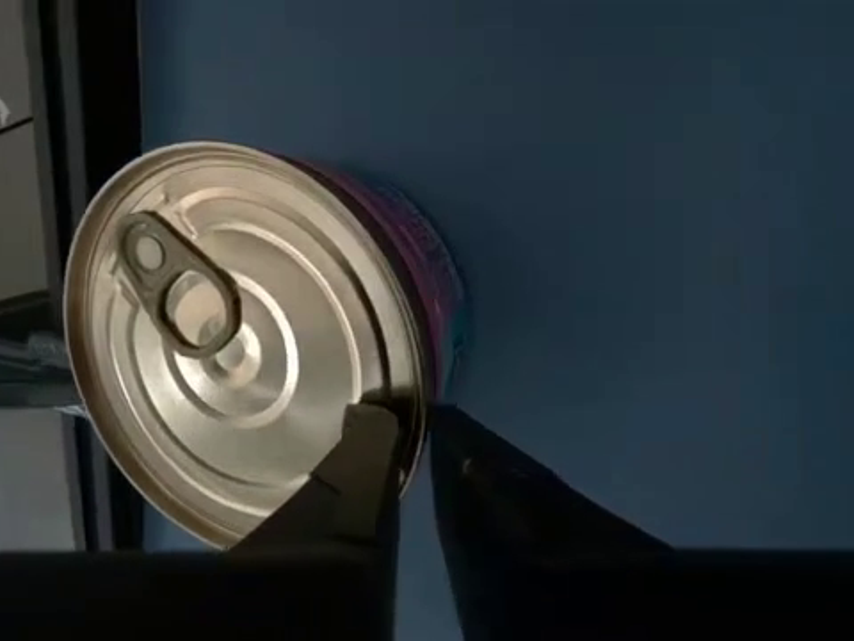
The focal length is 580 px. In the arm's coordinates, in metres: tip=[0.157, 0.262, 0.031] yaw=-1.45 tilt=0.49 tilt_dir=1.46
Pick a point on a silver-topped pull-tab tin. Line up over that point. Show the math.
Silver-topped pull-tab tin: at (237, 339)
Where the gripper would land: (476, 379)
Gap right in the picture ≈ -0.039 m
Gap up in the picture ≈ 0.014 m
Picture right, in the arm's axes = (cos(yaw), sin(yaw)) = (cos(-1.45), sin(-1.45)) = (0.121, -0.993)
Picture up, in the arm's axes = (-sin(yaw), cos(yaw)) = (0.993, 0.121)
Move = gap right × picture right + gap up × picture up = -0.039 × (0.121, -0.993) + 0.014 × (0.993, 0.121) = (0.009, 0.040) m
New position = tip + move = (0.157, 0.262) + (0.009, 0.040) = (0.166, 0.302) m
Length of the move = √(0.009² + 0.040²) = 0.041 m
Lined up already (within 0.02 m)? 0.041 ≥ 0.02, so no
